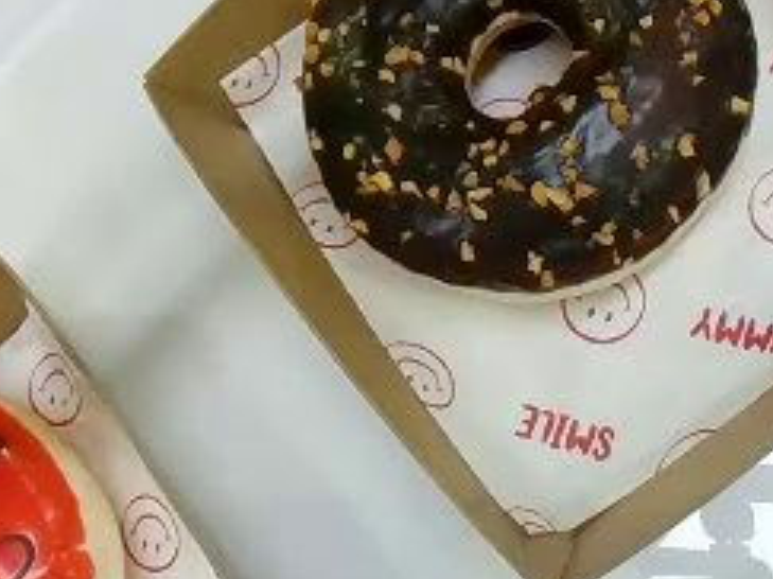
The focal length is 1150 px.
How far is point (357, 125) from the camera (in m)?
0.228
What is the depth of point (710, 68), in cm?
21.4
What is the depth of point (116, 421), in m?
0.246
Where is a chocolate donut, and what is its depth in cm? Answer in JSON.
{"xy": [548, 195], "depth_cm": 21.2}
